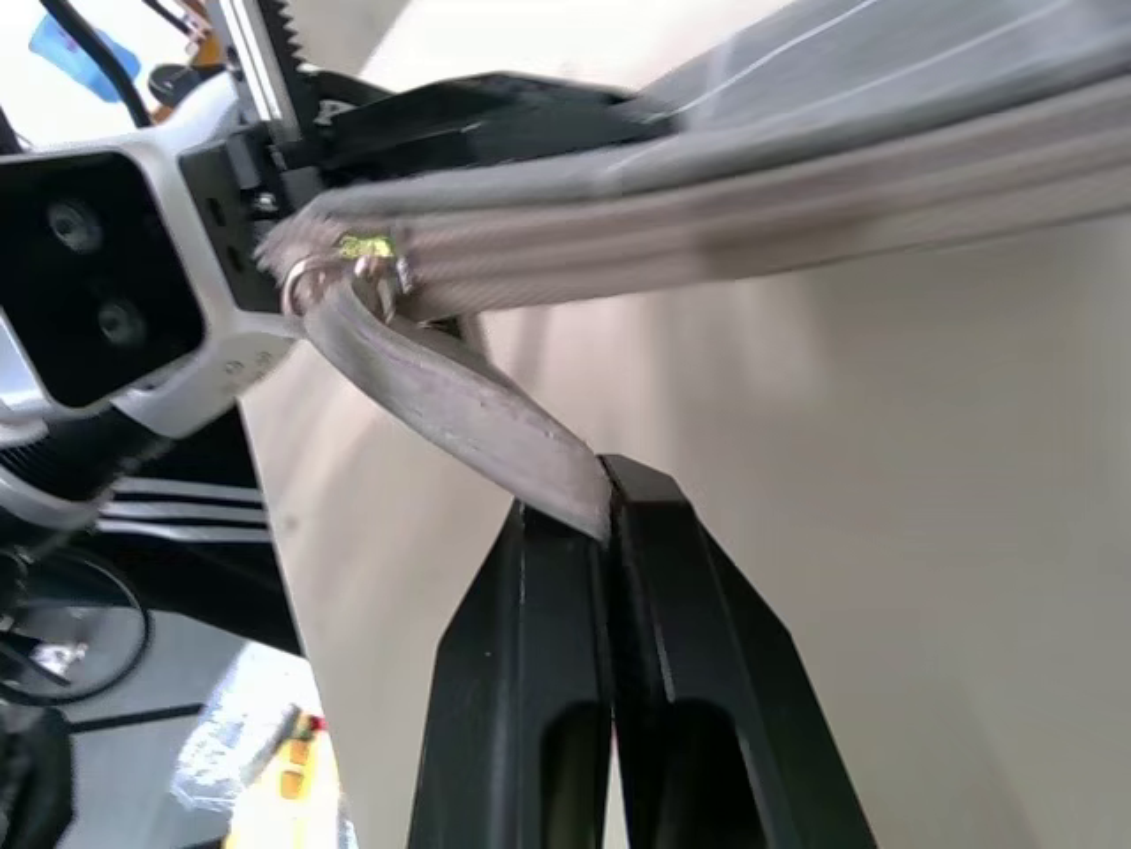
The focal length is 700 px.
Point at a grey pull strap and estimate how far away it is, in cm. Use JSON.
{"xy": [463, 402], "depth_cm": 7.4}
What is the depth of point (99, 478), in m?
0.257
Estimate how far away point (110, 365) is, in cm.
12.5
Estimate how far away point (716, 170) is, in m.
0.069
